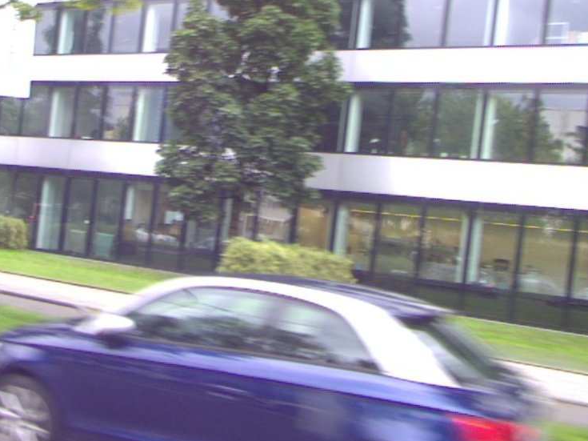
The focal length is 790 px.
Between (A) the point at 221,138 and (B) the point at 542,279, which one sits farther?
(B) the point at 542,279

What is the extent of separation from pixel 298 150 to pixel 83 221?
15.4 metres

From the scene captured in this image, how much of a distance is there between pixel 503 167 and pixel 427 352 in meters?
20.9

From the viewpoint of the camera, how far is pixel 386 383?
414 centimetres

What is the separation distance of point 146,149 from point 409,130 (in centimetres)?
1099

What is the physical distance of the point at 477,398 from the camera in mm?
4152

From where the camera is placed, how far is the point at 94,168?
1181 inches

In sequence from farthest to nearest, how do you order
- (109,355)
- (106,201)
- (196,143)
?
1. (106,201)
2. (196,143)
3. (109,355)

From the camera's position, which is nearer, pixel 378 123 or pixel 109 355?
pixel 109 355

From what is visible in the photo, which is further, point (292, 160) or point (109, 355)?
point (292, 160)

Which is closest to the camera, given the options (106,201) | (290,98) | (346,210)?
(290,98)

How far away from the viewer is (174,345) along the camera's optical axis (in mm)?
4650

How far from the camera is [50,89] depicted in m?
31.2

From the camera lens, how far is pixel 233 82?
2214cm

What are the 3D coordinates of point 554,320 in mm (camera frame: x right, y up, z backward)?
(7174, -2729, -23561)

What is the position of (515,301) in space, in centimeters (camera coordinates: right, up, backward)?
(621, -224, -2390)

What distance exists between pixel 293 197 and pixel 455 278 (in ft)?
18.7

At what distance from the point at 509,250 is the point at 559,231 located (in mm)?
1575

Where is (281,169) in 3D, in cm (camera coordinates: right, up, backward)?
(-40, 133, -2165)

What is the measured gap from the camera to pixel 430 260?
27.6m

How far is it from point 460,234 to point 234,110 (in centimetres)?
982

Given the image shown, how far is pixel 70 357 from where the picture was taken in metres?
4.83

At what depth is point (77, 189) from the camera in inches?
1301
